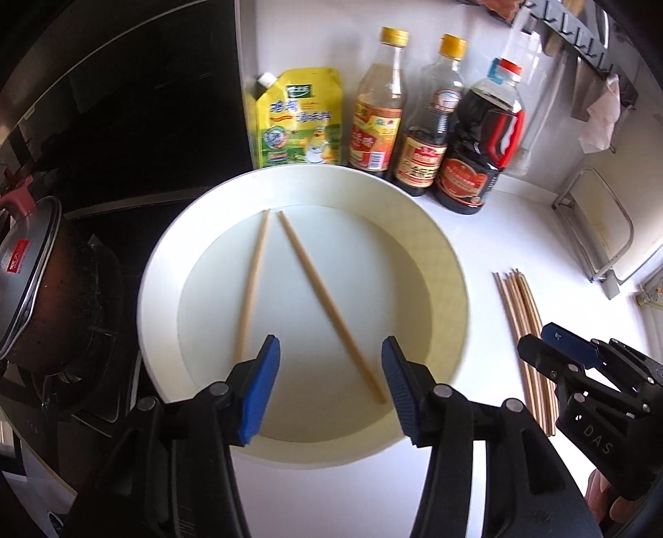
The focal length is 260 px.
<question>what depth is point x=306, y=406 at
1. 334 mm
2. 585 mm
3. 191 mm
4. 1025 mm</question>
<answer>3</answer>
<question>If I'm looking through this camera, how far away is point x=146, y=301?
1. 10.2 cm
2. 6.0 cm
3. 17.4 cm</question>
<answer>3</answer>
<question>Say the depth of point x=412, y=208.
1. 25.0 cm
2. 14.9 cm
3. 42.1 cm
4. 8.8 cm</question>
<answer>1</answer>
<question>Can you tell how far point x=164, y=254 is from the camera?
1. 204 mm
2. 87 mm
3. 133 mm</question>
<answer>1</answer>
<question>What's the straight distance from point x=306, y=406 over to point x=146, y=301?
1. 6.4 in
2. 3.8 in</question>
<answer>1</answer>
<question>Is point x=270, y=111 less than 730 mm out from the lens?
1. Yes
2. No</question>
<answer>1</answer>
